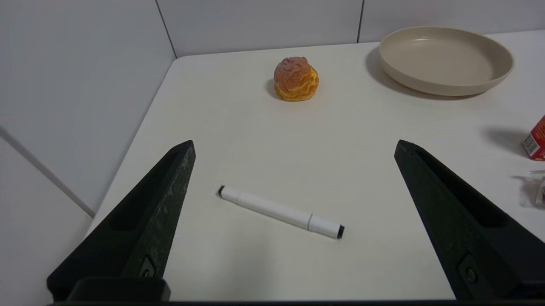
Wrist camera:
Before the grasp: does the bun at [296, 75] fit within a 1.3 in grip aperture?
no

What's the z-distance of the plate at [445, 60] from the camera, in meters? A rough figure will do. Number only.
0.48

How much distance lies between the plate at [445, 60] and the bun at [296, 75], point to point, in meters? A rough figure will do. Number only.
0.28

